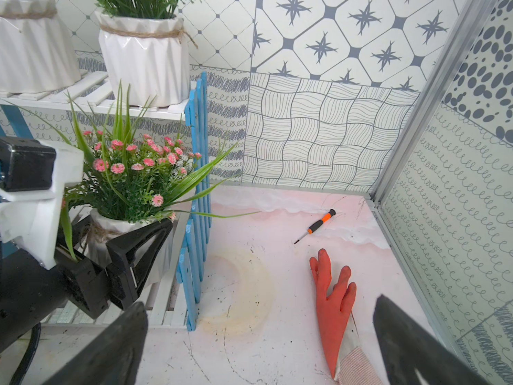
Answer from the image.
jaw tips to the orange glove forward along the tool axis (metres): 0.187
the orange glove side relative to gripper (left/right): right
